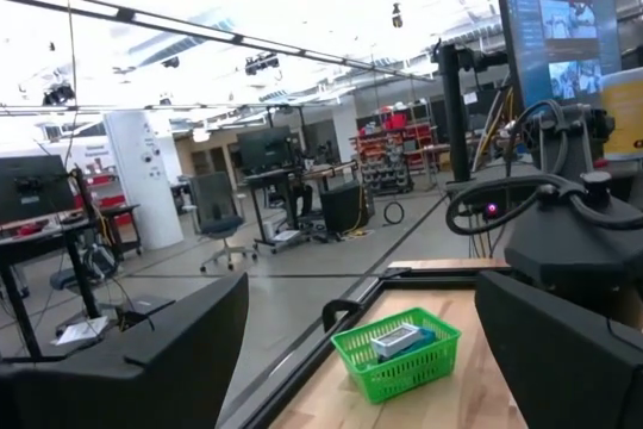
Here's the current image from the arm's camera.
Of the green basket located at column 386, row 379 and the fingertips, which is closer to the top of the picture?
The fingertips are nearer the top of the picture than the green basket located at column 386, row 379.
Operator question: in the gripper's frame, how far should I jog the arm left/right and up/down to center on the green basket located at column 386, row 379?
The sideways and vertical offset from the gripper's axis to the green basket located at column 386, row 379 is 6.0 cm right and 30.2 cm down.
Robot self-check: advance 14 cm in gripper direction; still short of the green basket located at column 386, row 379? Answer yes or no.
yes
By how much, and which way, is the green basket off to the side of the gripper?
With respect to the gripper tips, the lateral displacement of the green basket is 6.0 cm right.
